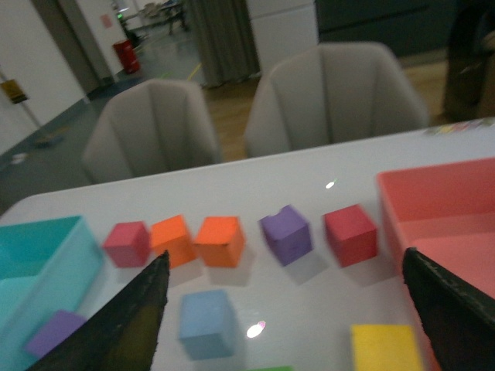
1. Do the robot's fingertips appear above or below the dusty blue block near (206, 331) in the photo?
The robot's fingertips appear above the dusty blue block near (206, 331) in the photo.
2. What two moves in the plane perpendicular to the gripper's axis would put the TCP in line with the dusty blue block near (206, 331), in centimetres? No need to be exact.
Go 6 centimetres left and 26 centimetres down.
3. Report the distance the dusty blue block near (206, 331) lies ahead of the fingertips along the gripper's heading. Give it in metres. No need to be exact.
Looks like 0.16 metres.
